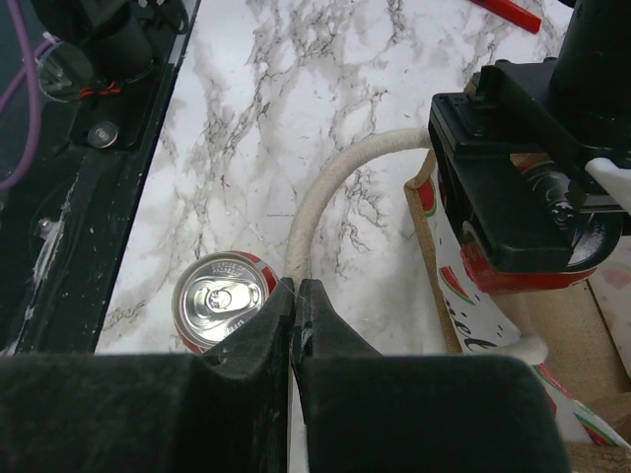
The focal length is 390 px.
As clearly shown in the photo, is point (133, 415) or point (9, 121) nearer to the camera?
point (133, 415)

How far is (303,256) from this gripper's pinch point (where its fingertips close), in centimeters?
1.2

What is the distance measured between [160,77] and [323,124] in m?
0.183

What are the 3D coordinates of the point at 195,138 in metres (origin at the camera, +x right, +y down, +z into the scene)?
(-0.120, -0.099, 0.383)

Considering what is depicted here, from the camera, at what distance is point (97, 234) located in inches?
13.93

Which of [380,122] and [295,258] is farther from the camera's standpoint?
[380,122]

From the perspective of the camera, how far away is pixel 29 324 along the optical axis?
32.7cm

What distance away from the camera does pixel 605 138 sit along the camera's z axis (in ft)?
0.363

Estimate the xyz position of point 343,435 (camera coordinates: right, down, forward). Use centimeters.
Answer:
(0.2, 1.6, 3.1)

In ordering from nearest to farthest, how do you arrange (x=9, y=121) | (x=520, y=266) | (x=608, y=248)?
1. (x=520, y=266)
2. (x=608, y=248)
3. (x=9, y=121)

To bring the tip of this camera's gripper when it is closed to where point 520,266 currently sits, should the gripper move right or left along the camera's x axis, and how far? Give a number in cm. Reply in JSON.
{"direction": "right", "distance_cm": 6.7}

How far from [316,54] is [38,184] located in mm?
306

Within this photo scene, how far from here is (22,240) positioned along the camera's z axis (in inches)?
13.76

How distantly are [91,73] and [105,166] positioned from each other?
0.376 ft

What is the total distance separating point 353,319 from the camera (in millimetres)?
319

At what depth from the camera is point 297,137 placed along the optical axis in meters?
0.378

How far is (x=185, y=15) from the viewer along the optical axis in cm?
43.1

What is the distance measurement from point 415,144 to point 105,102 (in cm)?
35.0

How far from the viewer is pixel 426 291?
32.4 cm

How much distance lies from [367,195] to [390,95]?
0.376 ft

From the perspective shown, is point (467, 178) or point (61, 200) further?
point (61, 200)

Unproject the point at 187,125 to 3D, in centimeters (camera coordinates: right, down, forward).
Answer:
(-13.0, -11.3, 38.8)

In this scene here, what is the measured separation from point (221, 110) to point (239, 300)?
0.819 ft

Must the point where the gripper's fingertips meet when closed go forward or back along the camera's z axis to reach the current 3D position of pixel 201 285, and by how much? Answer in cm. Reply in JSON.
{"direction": "forward", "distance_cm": 6.7}

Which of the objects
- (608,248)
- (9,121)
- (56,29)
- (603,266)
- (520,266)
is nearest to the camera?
(520,266)

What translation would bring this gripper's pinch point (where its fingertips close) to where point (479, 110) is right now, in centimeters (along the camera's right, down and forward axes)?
(7.5, -7.2, 1.3)

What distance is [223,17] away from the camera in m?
0.434
